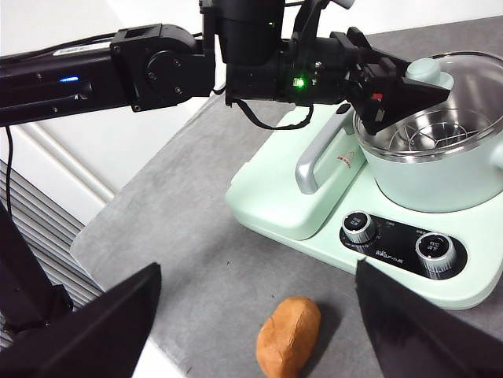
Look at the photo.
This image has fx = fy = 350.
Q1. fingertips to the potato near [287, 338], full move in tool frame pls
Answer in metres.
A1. right by 0.03, down by 0.21, forward by 0.19

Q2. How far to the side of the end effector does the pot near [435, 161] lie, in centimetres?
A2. right by 16

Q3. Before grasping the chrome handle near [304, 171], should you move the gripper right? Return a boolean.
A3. True

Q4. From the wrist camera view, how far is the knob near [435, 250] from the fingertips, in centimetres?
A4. 27

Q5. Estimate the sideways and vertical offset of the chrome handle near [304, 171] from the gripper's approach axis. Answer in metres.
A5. right by 0.06, down by 0.06

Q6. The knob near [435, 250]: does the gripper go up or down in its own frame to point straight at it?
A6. down

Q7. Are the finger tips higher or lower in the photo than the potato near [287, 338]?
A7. Higher

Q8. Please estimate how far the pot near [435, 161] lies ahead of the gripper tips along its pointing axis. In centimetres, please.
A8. 21

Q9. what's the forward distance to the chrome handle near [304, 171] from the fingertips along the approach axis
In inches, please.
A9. 12

